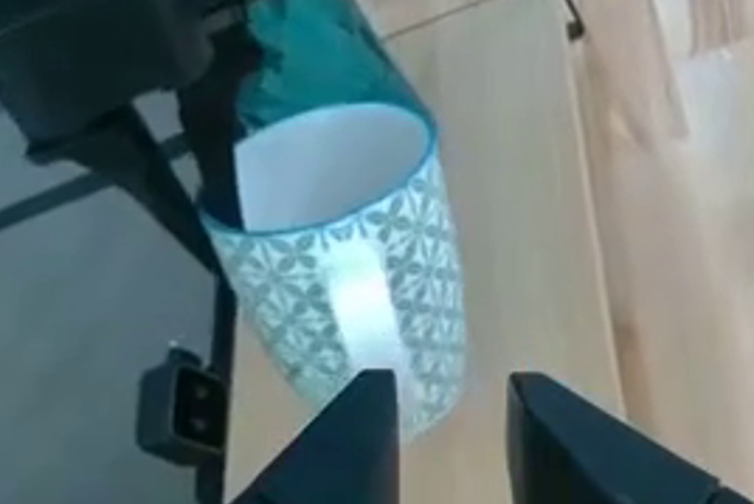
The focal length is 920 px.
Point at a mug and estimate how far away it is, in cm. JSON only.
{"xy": [339, 254], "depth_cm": 28.4}
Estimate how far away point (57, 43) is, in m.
0.209
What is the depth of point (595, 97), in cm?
49.7
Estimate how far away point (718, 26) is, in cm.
47.7
